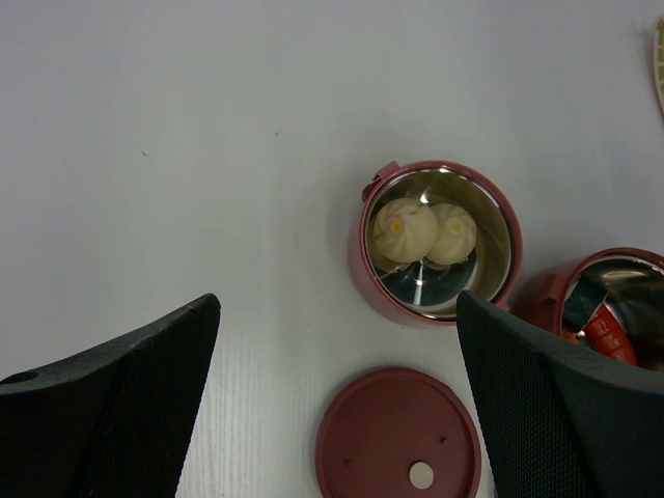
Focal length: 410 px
Question: The red lid is on the left or the right of the end effector?
Answer: Right!

Question: Is the red lid beyond where the jaws end up after a 0.06m advance along their pointing direction? Yes or no?
Answer: no

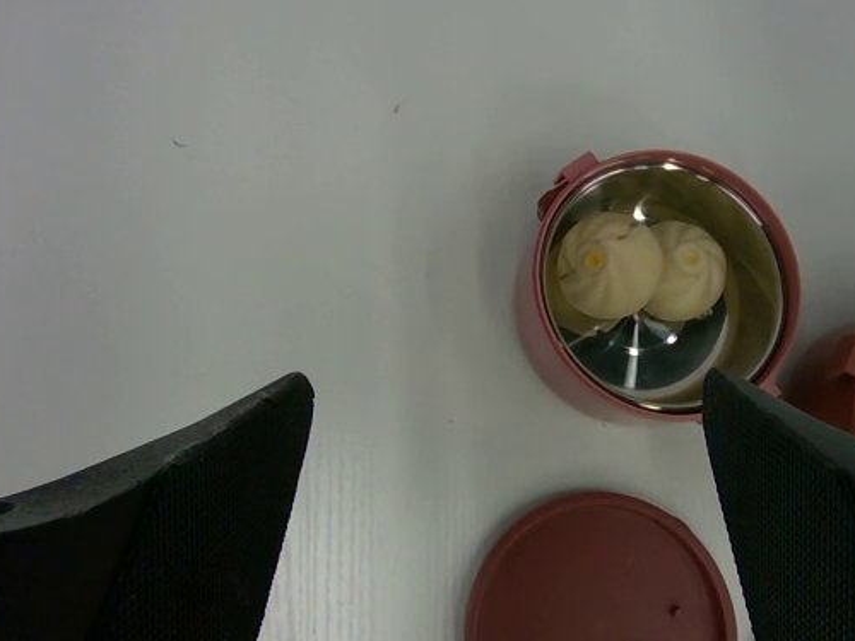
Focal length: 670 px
Question: The red lid is on the left or the right of the end effector?
Answer: Right!

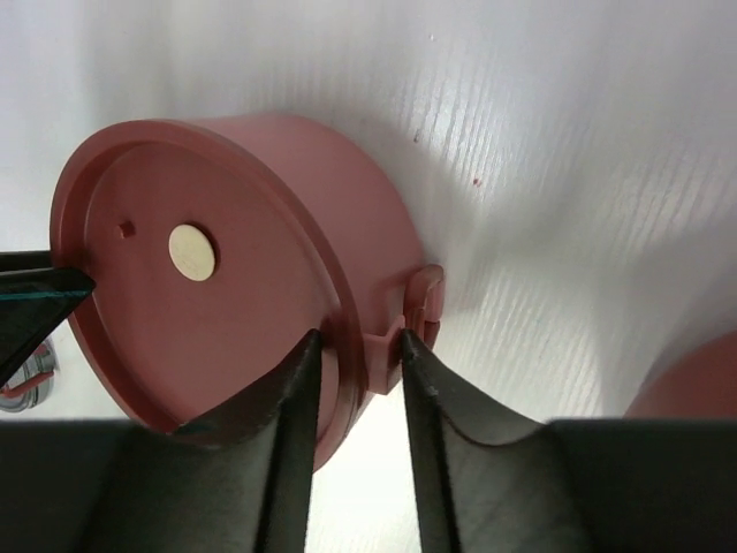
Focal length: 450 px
Question: The lid located at (209, 259) is on the left or the right of the end effector?
Answer: Left!

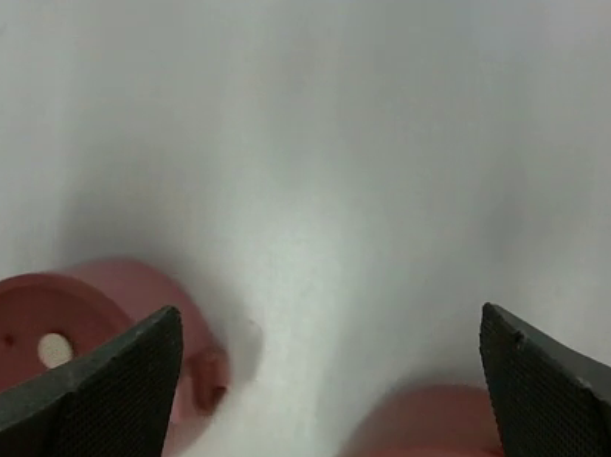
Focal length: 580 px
Question: The lid located at (34, 320) is on the left or the right of the end effector?
Answer: Left!

